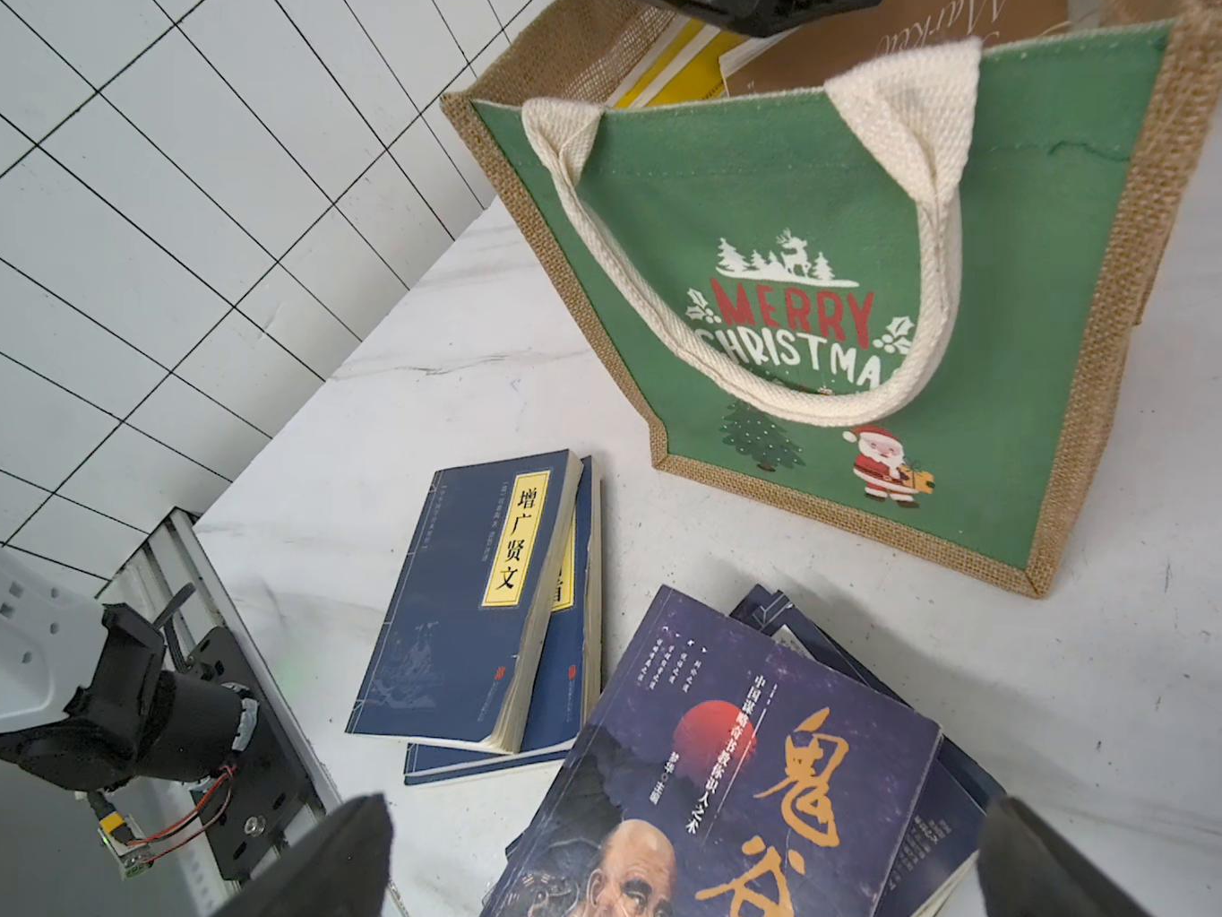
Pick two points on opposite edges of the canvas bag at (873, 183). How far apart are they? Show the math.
Physical span: about 25.1 cm
Opposite edges: (497, 59), (1153, 276)
Span in pixels = sqrt((1153 - 497)^2 + (276 - 59)^2) = 691 px
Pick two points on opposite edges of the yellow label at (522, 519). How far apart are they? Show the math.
Physical span: about 9.0 cm
Opposite edges: (499, 606), (536, 472)
Span in pixels = sqrt((536 - 499)^2 + (606 - 472)^2) = 139 px
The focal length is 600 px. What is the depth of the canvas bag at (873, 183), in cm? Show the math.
Distance from the camera = focal length * physical span / span in pixels = 600 * 25.1 / 691 = 21.8 cm
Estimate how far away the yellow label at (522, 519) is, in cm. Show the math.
Distance from the camera = focal length * physical span / span in pixels = 600 * 9.0 / 139 = 38.8 cm
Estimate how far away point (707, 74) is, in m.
0.29
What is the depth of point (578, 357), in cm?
52.8
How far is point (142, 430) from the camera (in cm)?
59.2
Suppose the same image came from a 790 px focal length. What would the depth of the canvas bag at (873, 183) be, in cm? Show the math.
Distance from the camera = focal length * physical span / span in pixels = 790 * 25.1 / 691 = 28.7 cm
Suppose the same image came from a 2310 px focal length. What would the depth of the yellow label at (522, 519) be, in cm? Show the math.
Distance from the camera = focal length * physical span / span in pixels = 2310 * 9.0 / 139 = 149.6 cm
